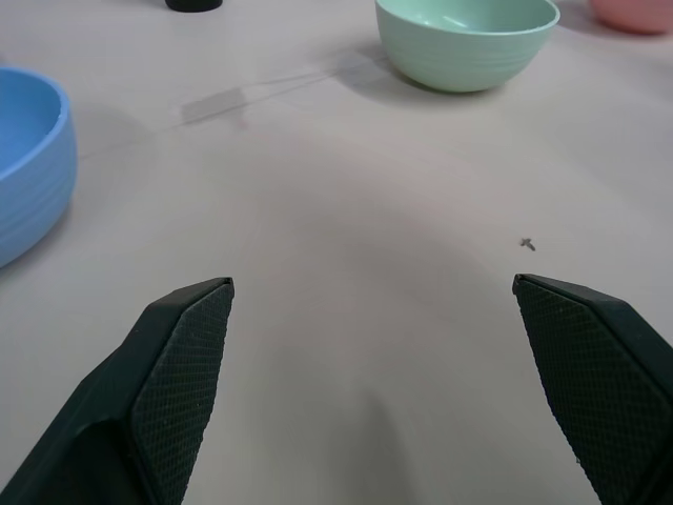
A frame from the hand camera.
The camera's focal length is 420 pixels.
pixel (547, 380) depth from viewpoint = 8.8cm.
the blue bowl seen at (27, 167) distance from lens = 16.2cm.
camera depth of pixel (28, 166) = 16.3cm.
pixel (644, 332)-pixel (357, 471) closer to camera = Pixel (644, 332).
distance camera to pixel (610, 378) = 6.7cm.
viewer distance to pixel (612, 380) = 6.6cm.
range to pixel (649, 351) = 6.3cm.
